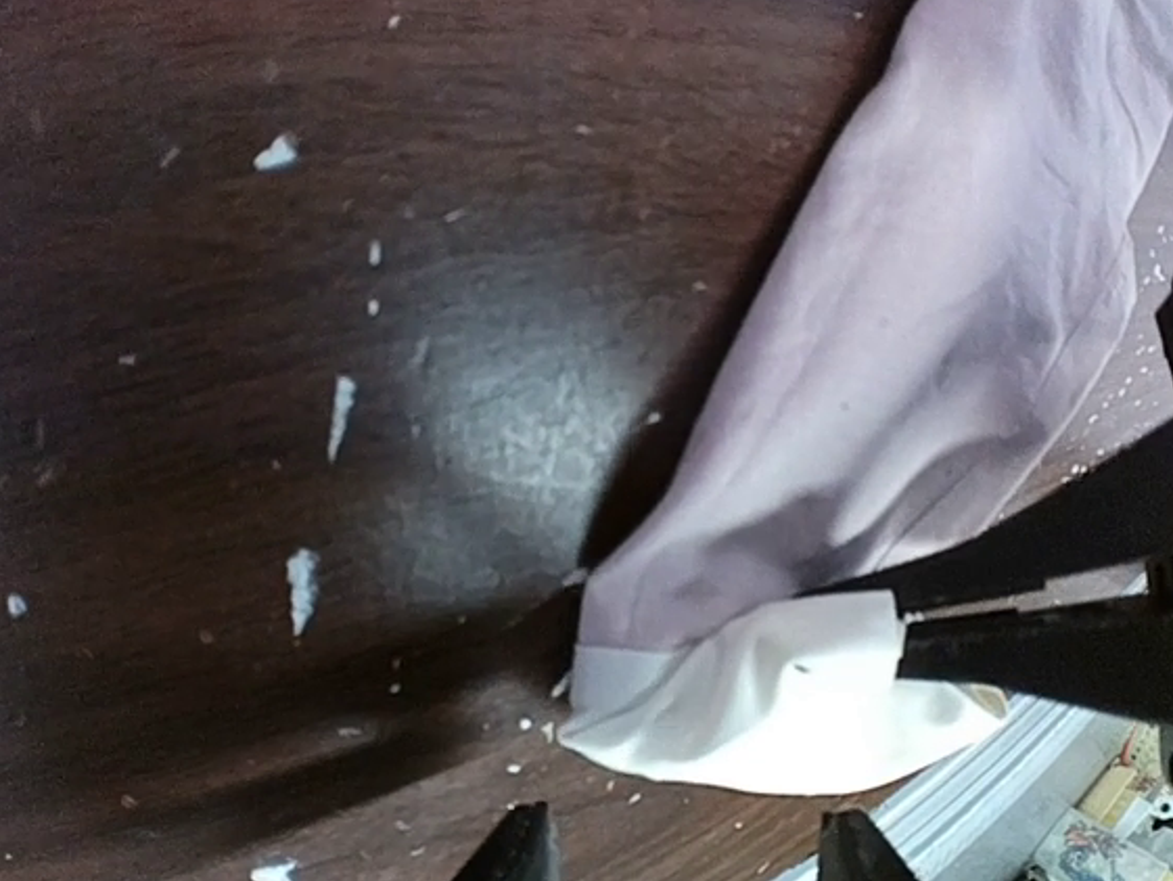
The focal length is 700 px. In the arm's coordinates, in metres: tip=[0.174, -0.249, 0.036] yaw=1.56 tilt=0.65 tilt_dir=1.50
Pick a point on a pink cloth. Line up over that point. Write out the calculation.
Pink cloth: pixel (941, 312)
Where the gripper would land: (632, 774)
Gap right in the picture ≈ 0.073 m
Gap up in the picture ≈ 0.062 m
Picture right, in the arm's axes = (cos(yaw), sin(yaw)) = (cos(1.56), sin(1.56)) = (0.011, 1.000)
Picture up, in the arm's axes = (-sin(yaw), cos(yaw)) = (-1.000, 0.011)
Move = gap right × picture right + gap up × picture up = 0.073 × (0.011, 1.000) + 0.062 × (-1.000, 0.011) = (-0.061, 0.074) m
Target = tip + move = (0.174, -0.249) + (-0.061, 0.074) = (0.113, -0.175) m
Length of the move = √((-0.061)² + 0.074²) = 0.096 m
Lined up to begin with (within 0.02 m)? 0.096 ≥ 0.02, so no
